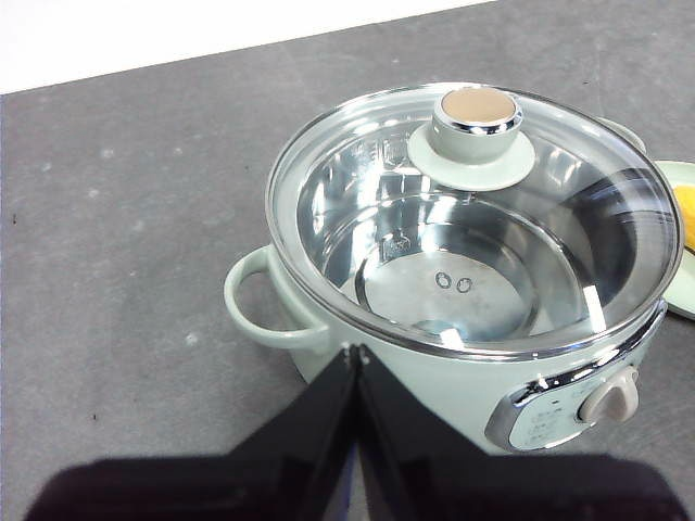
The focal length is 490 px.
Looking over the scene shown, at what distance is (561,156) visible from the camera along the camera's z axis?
352mm

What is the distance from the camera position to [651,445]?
0.331 meters

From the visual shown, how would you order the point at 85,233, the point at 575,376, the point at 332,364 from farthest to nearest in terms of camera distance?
the point at 85,233, the point at 575,376, the point at 332,364

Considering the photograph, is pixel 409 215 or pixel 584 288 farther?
pixel 409 215

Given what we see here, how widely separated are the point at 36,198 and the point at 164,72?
272mm

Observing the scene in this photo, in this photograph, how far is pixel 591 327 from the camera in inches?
9.40

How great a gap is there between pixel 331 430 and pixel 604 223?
0.296m

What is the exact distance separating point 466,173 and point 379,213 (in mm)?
139

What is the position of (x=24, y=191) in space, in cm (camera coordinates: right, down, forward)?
(-35.1, -7.4, 52.5)

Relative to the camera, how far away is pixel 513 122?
0.257m

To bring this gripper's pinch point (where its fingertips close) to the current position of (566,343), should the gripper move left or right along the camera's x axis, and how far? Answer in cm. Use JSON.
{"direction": "right", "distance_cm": 9.8}

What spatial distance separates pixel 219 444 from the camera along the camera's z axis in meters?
0.340

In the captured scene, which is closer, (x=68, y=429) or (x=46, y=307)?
(x=68, y=429)

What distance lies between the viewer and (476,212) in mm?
398

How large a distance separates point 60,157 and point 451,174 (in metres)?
0.494

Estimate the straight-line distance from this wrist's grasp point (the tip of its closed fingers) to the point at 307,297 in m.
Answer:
0.127

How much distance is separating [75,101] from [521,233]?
0.588m

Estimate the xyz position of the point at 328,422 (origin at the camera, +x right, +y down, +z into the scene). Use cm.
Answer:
(-0.5, 2.9, 8.9)

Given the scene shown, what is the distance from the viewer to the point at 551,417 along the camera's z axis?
0.253m

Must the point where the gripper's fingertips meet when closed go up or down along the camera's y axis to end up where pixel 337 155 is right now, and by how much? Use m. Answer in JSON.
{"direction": "up", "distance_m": 0.103}

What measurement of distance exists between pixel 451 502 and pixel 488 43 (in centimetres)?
78.2

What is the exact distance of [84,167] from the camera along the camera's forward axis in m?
0.551

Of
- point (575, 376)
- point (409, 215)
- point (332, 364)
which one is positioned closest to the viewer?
point (332, 364)

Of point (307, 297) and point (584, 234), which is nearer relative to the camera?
point (307, 297)

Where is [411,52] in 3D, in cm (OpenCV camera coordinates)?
(8.0, -30.2, 71.6)

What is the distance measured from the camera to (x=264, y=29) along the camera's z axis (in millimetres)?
737

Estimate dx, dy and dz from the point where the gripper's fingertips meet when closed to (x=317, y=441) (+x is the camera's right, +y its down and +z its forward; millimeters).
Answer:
(-6, 3, -50)
